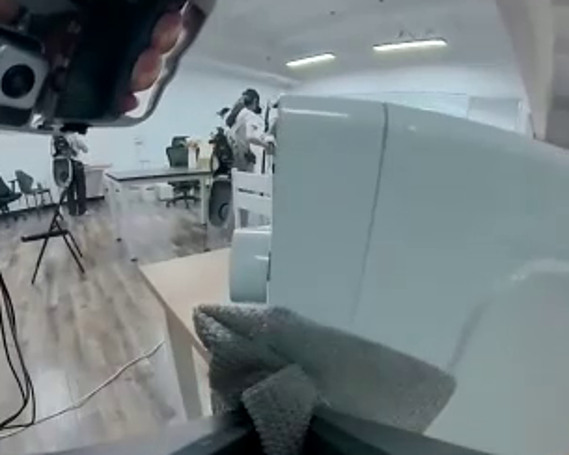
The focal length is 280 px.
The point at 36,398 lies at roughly eight hundred ninety-five millimetres from the camera.
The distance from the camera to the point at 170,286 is four hundred eighty-six millimetres.
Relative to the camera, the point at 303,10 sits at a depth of four thousand three hundred seventy-two millimetres.
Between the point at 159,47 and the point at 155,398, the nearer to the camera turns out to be the point at 159,47.
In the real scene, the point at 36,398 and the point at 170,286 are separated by one thousand two hundred seventeen millimetres, point to point.
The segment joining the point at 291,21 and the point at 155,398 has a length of five thousand nine hundred two millimetres.
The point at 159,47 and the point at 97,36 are thirty-one millimetres apart.
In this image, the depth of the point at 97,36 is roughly one hundred six millimetres.
